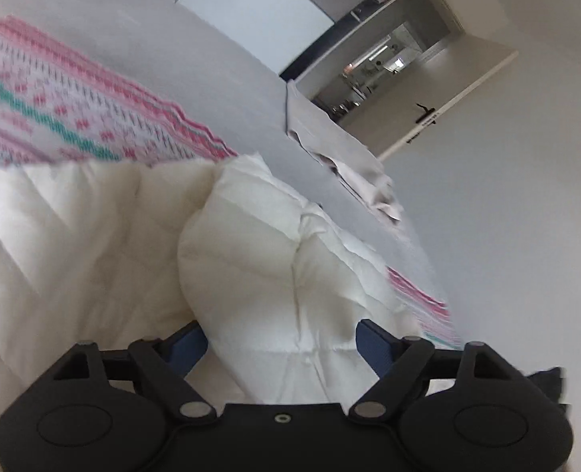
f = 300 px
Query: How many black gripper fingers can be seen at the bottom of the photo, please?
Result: Two gripper fingers.
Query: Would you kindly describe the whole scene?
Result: A puffy, cream-coloured quilted item lies crumpled in front of the camera, on a surface with a patterned strip of pink, red and green. A plain pale wall is on the right, and a cabinet-like opening with items inside is in the background. Black gripper parts are visible along the bottom edge.
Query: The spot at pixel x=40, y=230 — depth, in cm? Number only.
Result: 12.0
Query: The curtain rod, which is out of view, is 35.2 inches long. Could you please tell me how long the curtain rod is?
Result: 35.2 inches
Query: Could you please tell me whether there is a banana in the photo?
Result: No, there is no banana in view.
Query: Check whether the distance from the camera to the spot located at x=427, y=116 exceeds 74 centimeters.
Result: yes
